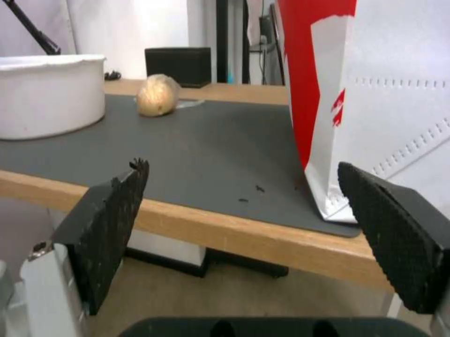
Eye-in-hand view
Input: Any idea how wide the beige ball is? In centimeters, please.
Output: 9.2 cm
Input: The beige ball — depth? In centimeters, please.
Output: 48.3 cm
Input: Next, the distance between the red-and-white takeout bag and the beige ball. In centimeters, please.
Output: 40.7 cm
